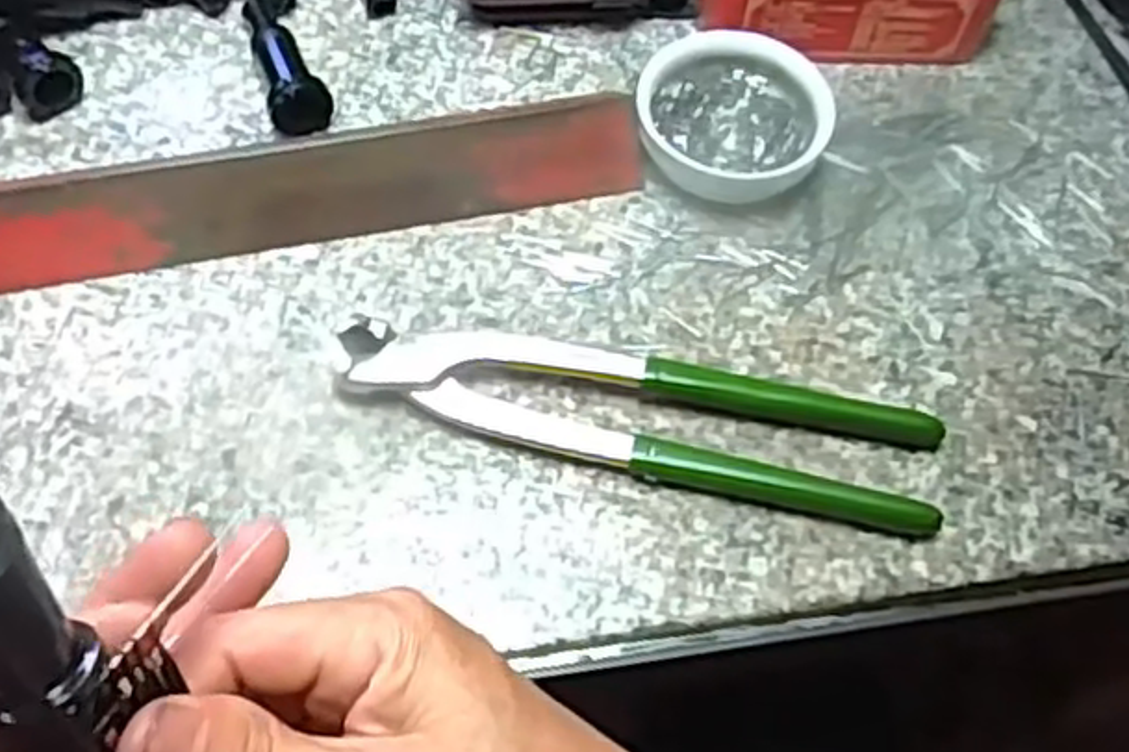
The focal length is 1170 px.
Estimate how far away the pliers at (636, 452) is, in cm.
38.5
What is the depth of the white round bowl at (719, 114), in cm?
44.4
